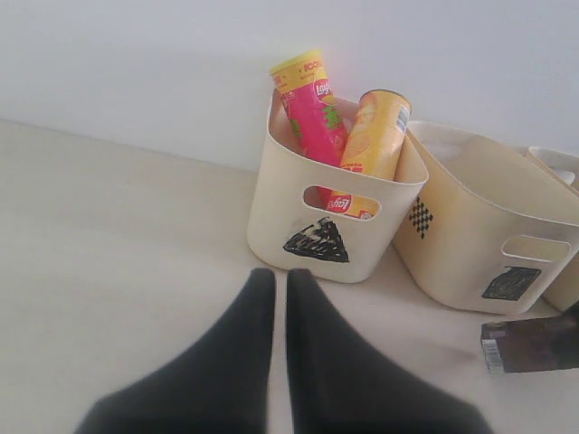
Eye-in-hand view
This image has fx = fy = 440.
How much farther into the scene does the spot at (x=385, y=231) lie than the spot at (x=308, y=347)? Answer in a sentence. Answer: Compared with the spot at (x=308, y=347), the spot at (x=385, y=231) is farther from the lens by 37.9 centimeters.
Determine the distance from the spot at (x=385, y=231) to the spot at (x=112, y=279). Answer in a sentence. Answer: The Euclidean distance from the spot at (x=385, y=231) to the spot at (x=112, y=279) measures 26.9 centimeters.
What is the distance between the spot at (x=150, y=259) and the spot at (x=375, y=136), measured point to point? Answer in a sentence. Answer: The actual distance between the spot at (x=150, y=259) and the spot at (x=375, y=136) is close to 28.2 centimeters.
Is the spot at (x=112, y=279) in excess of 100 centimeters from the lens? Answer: No.
